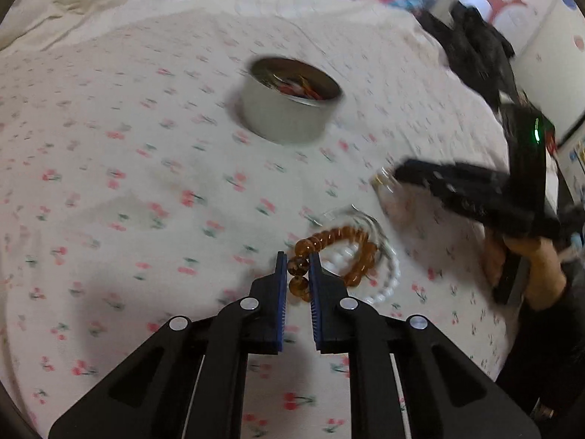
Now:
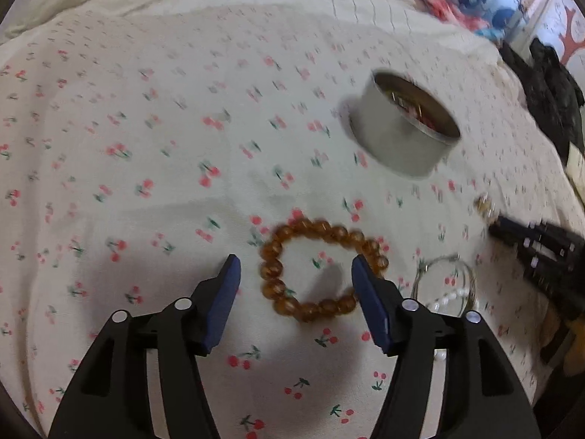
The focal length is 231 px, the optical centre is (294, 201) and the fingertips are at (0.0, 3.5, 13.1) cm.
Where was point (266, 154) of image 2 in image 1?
[159, 152]
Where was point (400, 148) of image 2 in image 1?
[280, 122]
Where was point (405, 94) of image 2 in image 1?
[289, 72]
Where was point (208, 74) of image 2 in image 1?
[112, 94]
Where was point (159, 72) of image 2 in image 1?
[75, 100]
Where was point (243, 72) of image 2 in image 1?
[141, 85]
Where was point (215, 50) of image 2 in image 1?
[119, 70]
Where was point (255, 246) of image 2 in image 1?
[156, 226]
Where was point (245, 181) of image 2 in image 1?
[143, 176]
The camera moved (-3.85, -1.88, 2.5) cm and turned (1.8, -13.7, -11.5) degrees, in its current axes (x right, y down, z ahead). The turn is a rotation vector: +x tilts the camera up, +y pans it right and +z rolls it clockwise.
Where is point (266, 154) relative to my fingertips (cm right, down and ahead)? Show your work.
Same point in image 1: (159, 152)
Lens distortion: too large to triangulate
Depth ≈ 15.3 cm
Right of the camera = (x - centre x) · depth / focal length = (266 - 294) · 15.3 / 231 = -1.9 cm
Down from the camera = (y - centre y) · depth / focal length = (154 - 201) · 15.3 / 231 = -3.1 cm
Offset = (right, down, depth) - fingertips = (-1.9, -3.1, 15.3) - (0.0, 3.5, 13.1) = (-1.9, -6.6, 2.2) cm
If I closed now, would that point be between the fingertips? no
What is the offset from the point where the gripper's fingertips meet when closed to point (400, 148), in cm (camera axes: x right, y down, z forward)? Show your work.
Same point in image 1: (280, 122)
Lens distortion: too large to triangulate
Depth ≈ 16.3 cm
Right of the camera ≈ 8.3 cm
Down from the camera ≈ -4.1 cm
Offset = (right, down, depth) - fingertips = (8.3, -4.1, 16.3) - (0.0, 3.5, 13.1) = (8.3, -7.6, 3.2) cm
If I closed now, would that point be between the fingertips? no
